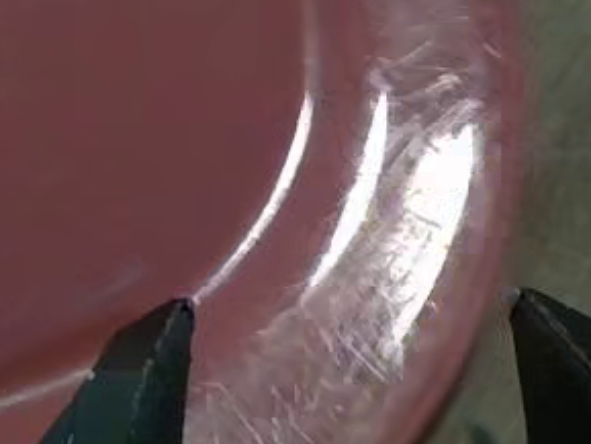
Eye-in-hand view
[request] Give the depth of the spot at pixel (187, 134) relative to the camera. Answer in meters.
[reply] Close to 0.141 m.
[request] Work out how far the spot at pixel (381, 416) is from the camera's viewpoint. Answer in meters.
[reply] The depth is 0.114 m.
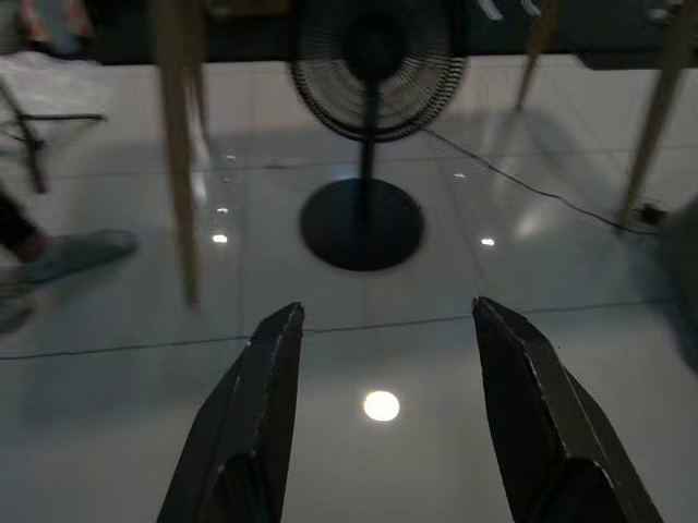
[request] Give the depth of the spot at pixel (56, 315) relative to the camera. Answer in meters.
[reply] Close to 0.940 m.
[request] Work out how far the spot at pixel (425, 319) is from the camera's viewpoint. Answer in meters.
[reply] The depth is 0.941 m.
